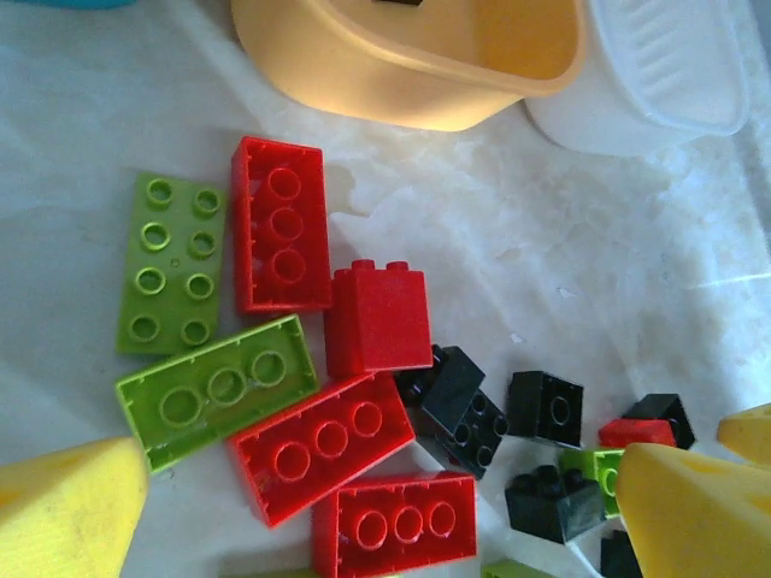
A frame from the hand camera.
If I nudge the lime green studded brick located at x=170, y=307 horizontally to increase its separation from the gripper, does it move right or left? left
To place a caption next to the lime green studded brick located at x=170, y=307 inside the gap between the lime green studded brick located at x=170, y=307 and the gripper, should it sit to the right or left of the lime green studded brick located at x=170, y=307? right
